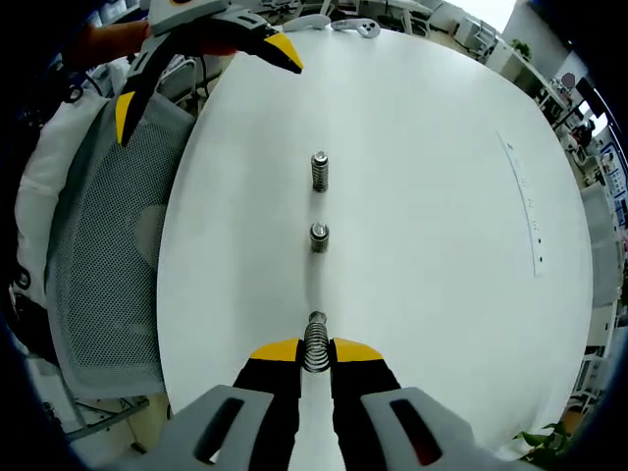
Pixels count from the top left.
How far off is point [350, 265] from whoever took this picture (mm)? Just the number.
206
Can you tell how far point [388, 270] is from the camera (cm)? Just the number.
20.5
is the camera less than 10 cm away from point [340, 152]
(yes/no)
no
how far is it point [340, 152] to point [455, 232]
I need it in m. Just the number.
0.172
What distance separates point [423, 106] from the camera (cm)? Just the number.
25.8
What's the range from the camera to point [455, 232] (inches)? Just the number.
8.3
